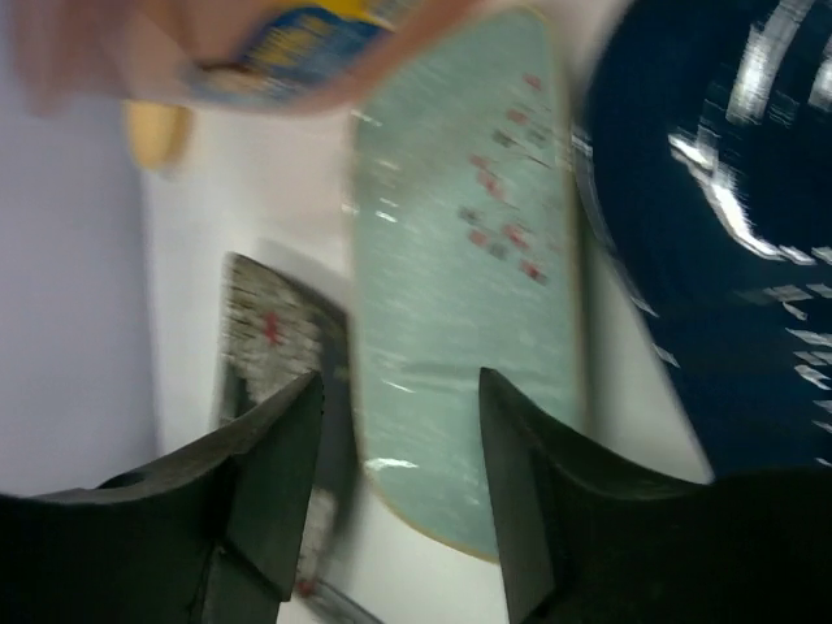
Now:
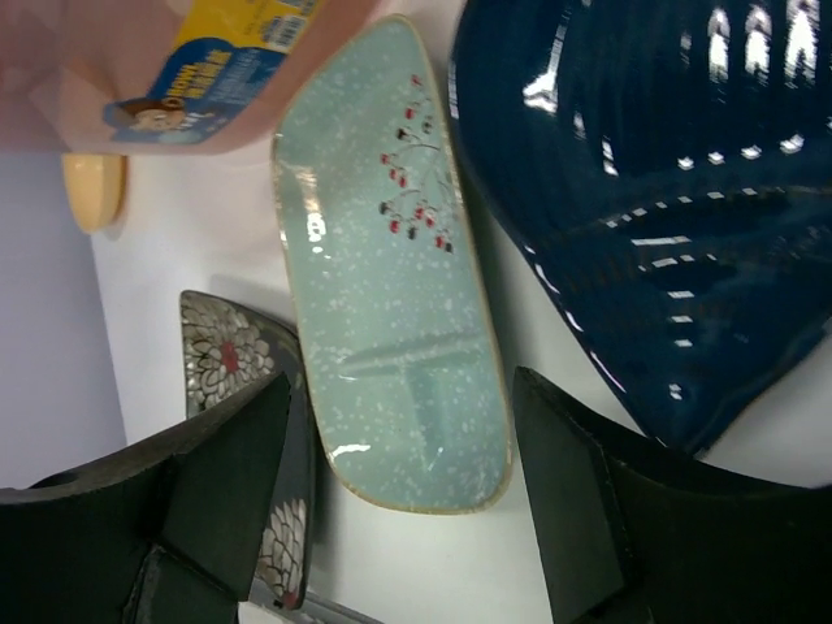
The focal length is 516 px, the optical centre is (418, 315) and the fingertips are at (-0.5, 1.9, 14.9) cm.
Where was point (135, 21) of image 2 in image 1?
out of view
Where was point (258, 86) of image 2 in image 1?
[346, 59]
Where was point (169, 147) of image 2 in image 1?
[240, 107]
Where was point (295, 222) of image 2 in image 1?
[366, 210]
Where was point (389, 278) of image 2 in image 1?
[461, 293]
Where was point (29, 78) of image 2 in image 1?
[103, 20]
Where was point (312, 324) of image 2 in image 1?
[366, 320]
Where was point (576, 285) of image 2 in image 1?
[700, 366]
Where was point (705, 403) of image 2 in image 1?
out of view
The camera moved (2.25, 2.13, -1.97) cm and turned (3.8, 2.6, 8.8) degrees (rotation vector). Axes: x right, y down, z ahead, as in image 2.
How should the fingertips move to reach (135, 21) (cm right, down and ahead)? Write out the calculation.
Match in image 1: out of view, so can't triangulate
Depth by eye ≈ 19.7 cm
Right of the camera ≈ -11.0 cm
Down from the camera ≈ -11.4 cm
From the fingertips = (right, down, depth) − fingertips = (-11.0, -11.4, 19.7) − (-0.5, 1.9, 14.9) = (-10.5, -13.3, 4.8) cm
If I closed now, would that point be between the fingertips? no
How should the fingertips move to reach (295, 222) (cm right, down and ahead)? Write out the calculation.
Match in image 1: (366, 210)
Lens distortion: small
Without the rotation = (366, 210) rotated by (-3.8, -2.6, -8.8) degrees = (330, 255)
Parallax in x = 330 − 295 = 35 px
Pixels from centre = 330 − 418 = -88 px
Depth = (focal length × move right − pixels from centre × move ahead) / parallax = (516 × 2.25 − (-88) × (-1.97)) / 35 = (1161 − 173.36) / 35 = 987.64 / 35 = 28.2 cm
Right of the camera = (x − centre x) × depth / focal length = (295 − 418) × 28.2 / 516 = -6.7 cm
Down from the camera = (y − centre y) × depth / focal length = (222 − 315) × 28.2 / 516 = -5.1 cm
From the fingertips = (right, down, depth) − fingertips = (-6.7, -5.1, 28.2) − (-0.5, 1.9, 14.9) = (-6.2, -7.0, 13.3) cm
If I closed now, would that point be between the fingertips? no
